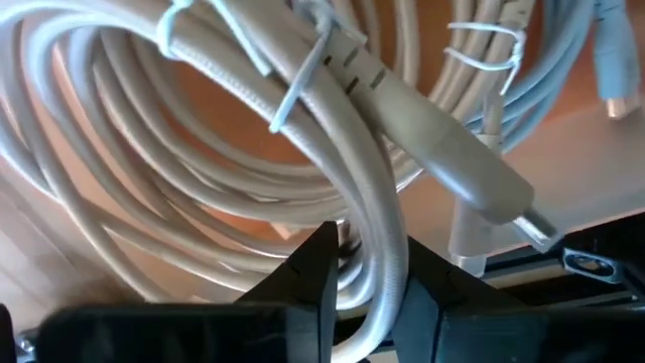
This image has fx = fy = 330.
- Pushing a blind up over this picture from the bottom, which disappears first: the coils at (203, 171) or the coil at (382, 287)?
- the coil
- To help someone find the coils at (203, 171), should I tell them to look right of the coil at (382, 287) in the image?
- no
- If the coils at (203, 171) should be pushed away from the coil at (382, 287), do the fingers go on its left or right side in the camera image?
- right
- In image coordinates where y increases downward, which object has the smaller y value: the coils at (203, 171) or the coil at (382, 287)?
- the coils
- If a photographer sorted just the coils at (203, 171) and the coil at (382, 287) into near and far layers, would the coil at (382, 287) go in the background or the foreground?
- the foreground
